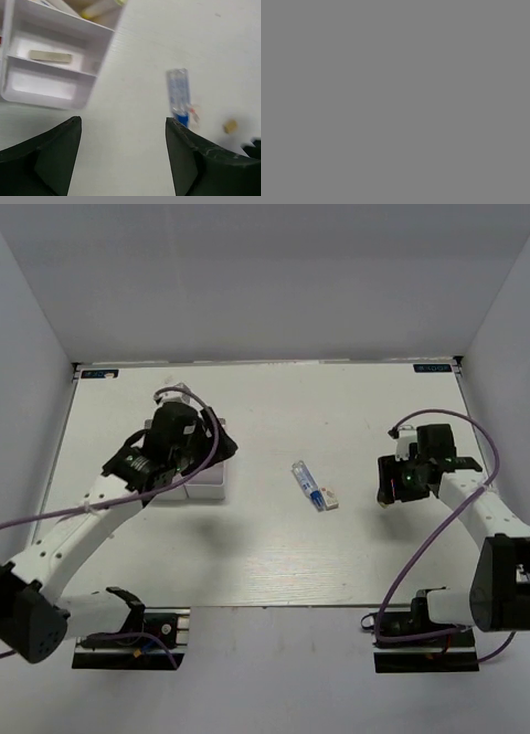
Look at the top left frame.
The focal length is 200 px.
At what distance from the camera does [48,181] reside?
0.300 ft

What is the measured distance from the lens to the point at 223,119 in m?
0.474

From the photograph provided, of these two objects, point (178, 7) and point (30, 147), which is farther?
point (178, 7)

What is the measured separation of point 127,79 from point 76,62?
9.3cm

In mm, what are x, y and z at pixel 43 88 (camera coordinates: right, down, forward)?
(-128, -14, 284)

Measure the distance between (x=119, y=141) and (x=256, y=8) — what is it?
0.454m

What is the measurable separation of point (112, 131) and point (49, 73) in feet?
0.472

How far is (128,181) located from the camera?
37.9cm

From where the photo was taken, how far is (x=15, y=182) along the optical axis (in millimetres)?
65

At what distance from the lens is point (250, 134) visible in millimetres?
535

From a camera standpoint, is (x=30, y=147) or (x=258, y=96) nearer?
(x=30, y=147)

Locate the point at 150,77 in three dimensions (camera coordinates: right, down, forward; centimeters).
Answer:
(3.7, -3.8, 36.4)

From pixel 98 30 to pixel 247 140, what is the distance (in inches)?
20.34

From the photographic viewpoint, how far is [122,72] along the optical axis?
33.9 cm

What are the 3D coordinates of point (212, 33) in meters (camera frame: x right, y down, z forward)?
(0.175, -0.138, 0.416)

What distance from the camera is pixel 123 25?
326mm

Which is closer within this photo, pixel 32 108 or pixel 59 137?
pixel 59 137

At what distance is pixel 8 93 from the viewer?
0.241m

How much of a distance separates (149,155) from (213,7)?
13.19 inches

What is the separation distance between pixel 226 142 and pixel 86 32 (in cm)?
43.8

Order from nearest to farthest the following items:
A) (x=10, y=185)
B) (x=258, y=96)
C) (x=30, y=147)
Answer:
1. (x=10, y=185)
2. (x=30, y=147)
3. (x=258, y=96)

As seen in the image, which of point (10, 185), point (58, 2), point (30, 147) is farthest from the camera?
point (58, 2)

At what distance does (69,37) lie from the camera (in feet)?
0.938
